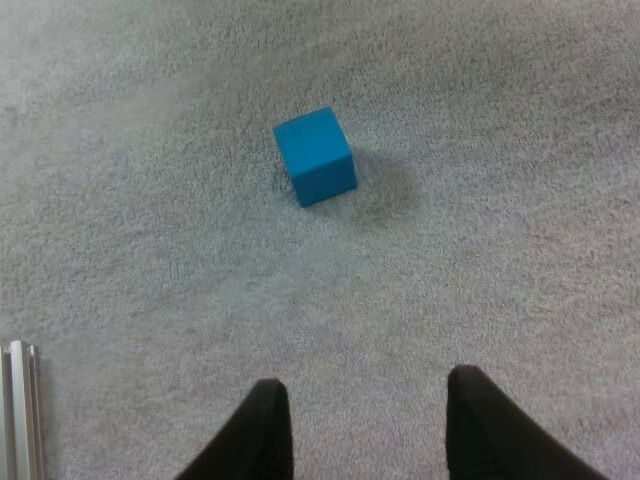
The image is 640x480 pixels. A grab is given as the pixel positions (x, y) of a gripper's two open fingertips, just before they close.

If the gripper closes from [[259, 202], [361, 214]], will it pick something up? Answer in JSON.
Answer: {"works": false, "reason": "slips"}

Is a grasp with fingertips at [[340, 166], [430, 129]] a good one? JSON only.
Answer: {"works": false, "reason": "finger_hits_object"}

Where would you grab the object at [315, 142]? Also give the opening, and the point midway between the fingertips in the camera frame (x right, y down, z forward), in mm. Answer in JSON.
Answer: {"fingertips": [[273, 184], [364, 150]], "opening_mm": 60, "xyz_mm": [-8, -51, 375]}

